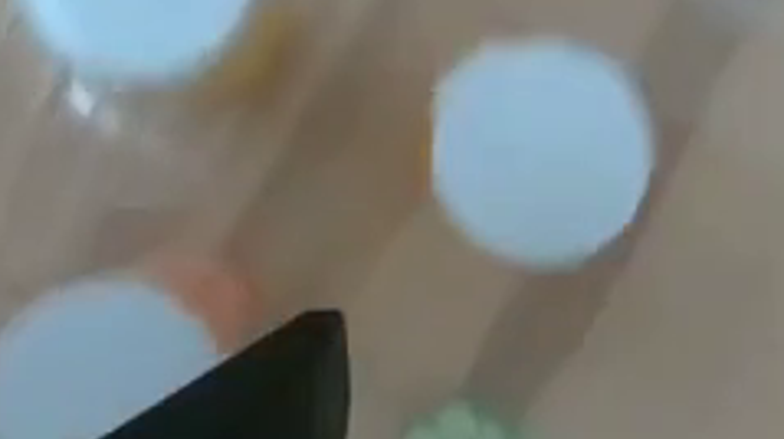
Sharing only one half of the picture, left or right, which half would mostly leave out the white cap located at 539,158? Left.
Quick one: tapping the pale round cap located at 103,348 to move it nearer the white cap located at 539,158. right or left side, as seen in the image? Left.
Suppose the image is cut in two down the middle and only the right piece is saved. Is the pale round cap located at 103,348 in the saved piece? No.
